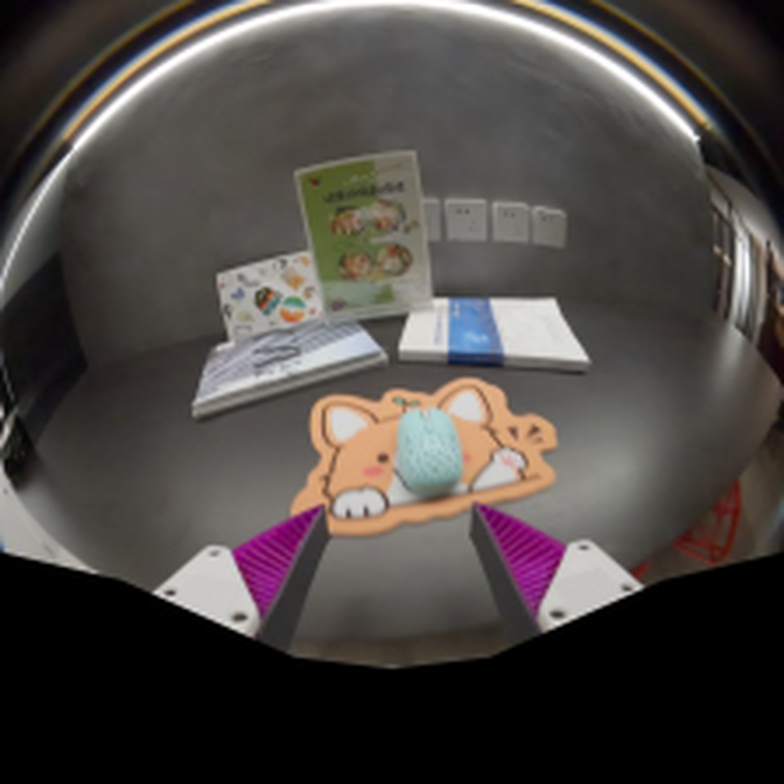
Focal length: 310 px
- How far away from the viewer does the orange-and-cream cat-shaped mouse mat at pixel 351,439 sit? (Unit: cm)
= 32.8
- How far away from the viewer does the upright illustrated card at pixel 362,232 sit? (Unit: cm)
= 49.2
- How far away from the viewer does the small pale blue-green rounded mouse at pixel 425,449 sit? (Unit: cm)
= 26.3
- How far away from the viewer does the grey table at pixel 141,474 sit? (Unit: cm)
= 28.8
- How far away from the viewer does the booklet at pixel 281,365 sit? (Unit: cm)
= 45.8
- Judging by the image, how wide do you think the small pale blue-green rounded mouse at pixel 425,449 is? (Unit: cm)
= 5.6
